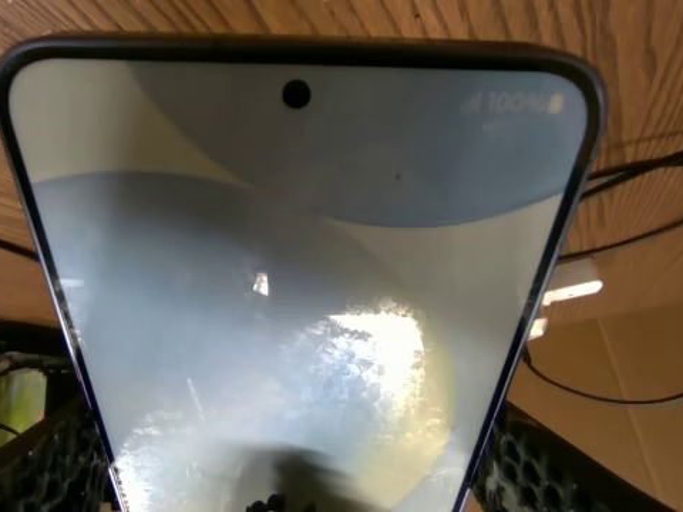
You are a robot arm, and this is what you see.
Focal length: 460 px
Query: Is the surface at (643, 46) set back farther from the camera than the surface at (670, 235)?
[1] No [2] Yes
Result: 1
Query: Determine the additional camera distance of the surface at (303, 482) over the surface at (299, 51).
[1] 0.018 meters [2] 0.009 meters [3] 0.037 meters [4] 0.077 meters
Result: 3
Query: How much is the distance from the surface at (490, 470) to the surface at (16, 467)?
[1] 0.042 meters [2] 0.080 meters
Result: 2
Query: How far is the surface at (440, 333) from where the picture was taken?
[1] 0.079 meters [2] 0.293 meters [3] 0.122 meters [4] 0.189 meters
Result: 1
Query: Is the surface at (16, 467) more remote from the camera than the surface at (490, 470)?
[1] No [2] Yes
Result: 1
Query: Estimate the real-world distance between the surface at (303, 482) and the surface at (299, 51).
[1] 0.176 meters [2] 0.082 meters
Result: 2
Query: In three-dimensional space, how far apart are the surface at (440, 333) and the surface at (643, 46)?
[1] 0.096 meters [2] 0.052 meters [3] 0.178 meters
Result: 3
